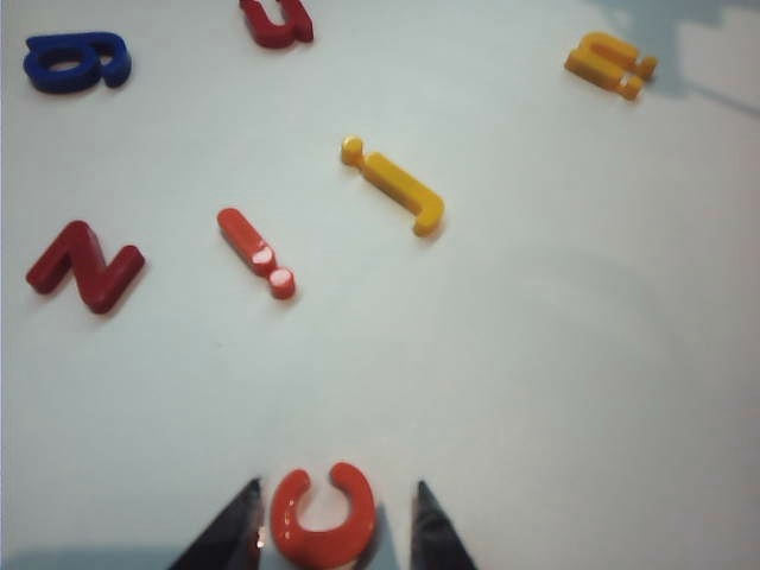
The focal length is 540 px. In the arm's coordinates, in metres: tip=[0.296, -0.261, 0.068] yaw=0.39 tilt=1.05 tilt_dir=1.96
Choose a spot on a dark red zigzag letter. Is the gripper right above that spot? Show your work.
Dark red zigzag letter: pixel (101, 282)
Spot straight below the gripper: (346, 526)
Offset right in the picture: about -0.067 m
Offset up in the picture: about 0.056 m
Picture right, in the arm's axes = (cos(yaw), sin(yaw)) = (cos(0.39), sin(0.39)) = (0.925, 0.380)
Picture up, in the arm's axes = (-sin(yaw), cos(yaw)) = (-0.380, 0.925)
Move = offset right * picture right + offset up * picture up = -0.067 * (0.925, 0.380) + 0.056 * (-0.380, 0.925) = (-0.083, 0.026) m
New position = tip + move = (0.296, -0.261) + (-0.083, 0.026) = (0.213, -0.235) m
Distance to move = sqrt((-0.083)^2 + 0.026^2) = 0.087 m
Lined up (within 0.02 m)? 0.087 >= 0.02, so no
